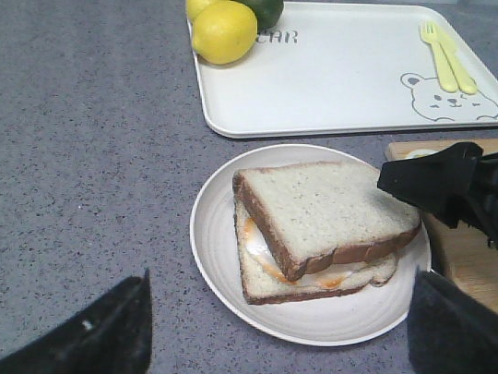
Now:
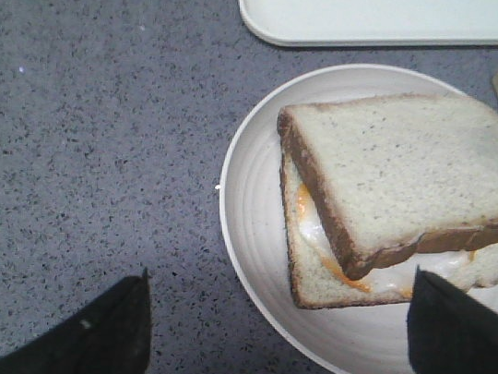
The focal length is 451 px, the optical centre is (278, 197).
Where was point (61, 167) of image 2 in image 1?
[77, 222]
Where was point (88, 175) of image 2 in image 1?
[96, 227]
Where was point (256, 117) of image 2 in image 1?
[215, 180]
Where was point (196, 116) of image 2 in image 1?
[174, 186]
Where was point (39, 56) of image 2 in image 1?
[62, 153]
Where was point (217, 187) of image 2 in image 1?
[188, 229]
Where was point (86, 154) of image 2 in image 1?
[95, 213]
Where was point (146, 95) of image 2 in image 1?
[138, 174]
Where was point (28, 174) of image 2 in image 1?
[54, 227]
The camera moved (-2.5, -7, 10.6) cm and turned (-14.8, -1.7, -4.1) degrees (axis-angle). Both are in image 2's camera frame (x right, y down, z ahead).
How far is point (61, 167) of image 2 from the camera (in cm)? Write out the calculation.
In image 1: (77, 222)
Lens distortion: small
Without the rotation = (77, 222) rotated by (14.8, 1.7, 4.1) degrees = (91, 90)
Parallax in y = 90 - 167 = -77 px
Pixels from centre = 90 - 197 = -107 px
Depth = (focal length · move down - pixels from centre · move ahead) / parallax = (451 · (-7) - (-107) · 10.6) / (-77) = (-3157 - (-1134.2)) / (-77) = -2022.8 / (-77) = 26.3 cm
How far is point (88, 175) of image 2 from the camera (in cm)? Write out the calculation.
In image 1: (96, 227)
Lens distortion: small
Without the rotation = (96, 227) rotated by (14.8, 1.7, 4.1) degrees = (110, 97)
Parallax in y = 97 - 175 = -78 px
Pixels from centre = 97 - 197 = -100 px
Depth = (focal length · move down - pixels from centre · move ahead) / parallax = (451 · (-7) - (-100) · 10.6) / (-78) = (-3157 - (-1060)) / (-78) = -2097 / (-78) = 26.9 cm
